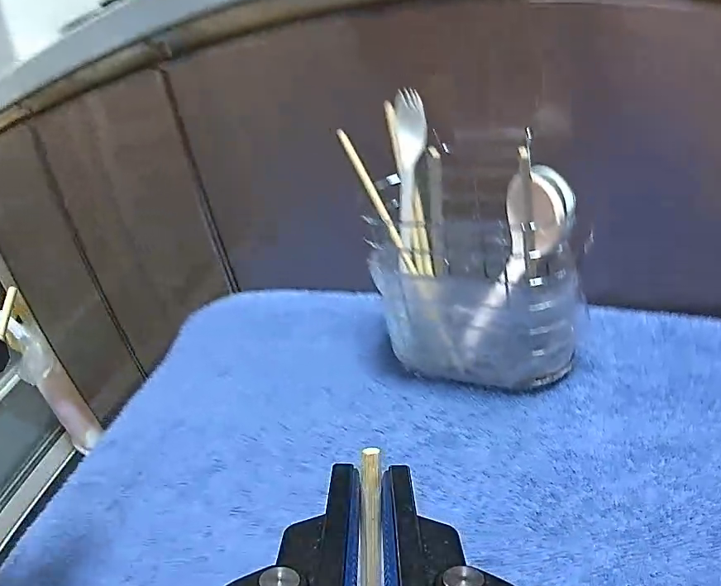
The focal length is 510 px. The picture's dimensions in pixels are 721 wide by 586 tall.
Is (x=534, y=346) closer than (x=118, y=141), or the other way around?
(x=534, y=346)

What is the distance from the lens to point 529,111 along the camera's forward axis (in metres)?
0.350

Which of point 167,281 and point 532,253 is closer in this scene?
point 532,253

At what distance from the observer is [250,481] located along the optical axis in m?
0.329

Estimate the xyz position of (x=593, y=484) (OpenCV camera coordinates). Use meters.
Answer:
(0.141, 0.113, 0.269)

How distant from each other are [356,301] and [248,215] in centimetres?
14.2

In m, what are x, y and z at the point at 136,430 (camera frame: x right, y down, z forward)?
(-0.193, 0.114, 0.397)

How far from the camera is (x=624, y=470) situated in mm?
271

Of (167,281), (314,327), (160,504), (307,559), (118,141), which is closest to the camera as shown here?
(307,559)

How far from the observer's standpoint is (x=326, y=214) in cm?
47.2

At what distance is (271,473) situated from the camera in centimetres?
33.3

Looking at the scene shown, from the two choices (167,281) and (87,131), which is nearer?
(87,131)

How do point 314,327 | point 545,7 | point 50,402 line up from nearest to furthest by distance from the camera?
point 545,7, point 314,327, point 50,402

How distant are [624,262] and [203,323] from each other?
0.410m

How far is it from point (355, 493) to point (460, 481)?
0.687ft

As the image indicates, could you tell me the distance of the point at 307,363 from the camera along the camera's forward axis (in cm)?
42.6

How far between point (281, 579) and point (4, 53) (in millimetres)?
712

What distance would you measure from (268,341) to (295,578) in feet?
1.303

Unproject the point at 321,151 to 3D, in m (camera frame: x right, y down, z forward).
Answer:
(-0.034, -0.125, 0.436)

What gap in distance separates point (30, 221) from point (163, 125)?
354mm

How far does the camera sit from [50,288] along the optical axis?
28.79 inches

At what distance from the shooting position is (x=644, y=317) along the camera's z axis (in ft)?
1.253

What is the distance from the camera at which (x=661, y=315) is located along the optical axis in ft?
1.251
